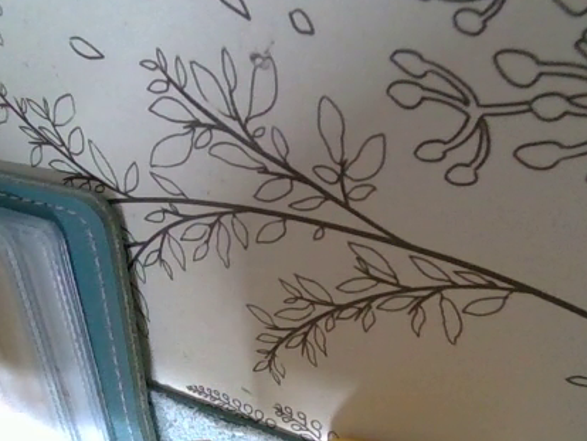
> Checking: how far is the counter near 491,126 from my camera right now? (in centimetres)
It's about 5.8 centimetres away.
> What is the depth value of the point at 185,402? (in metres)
Its depth is about 0.102 metres.
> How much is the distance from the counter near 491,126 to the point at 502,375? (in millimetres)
I get 33 millimetres.
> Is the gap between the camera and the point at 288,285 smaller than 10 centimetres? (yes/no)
Yes
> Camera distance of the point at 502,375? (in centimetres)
The depth is 7.1 centimetres.
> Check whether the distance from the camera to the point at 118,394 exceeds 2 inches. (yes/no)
Yes
